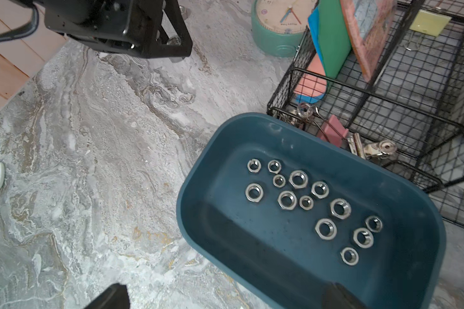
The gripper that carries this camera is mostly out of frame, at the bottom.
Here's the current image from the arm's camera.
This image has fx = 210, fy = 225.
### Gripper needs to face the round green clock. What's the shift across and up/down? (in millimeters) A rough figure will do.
right 88 / up 159

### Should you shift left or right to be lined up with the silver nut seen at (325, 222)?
right

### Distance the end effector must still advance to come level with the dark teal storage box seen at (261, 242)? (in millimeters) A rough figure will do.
146

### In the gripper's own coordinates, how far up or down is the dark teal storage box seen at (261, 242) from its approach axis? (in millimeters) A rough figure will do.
down 109

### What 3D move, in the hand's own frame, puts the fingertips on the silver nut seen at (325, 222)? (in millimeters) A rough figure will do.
right 119 / down 82 / forward 150

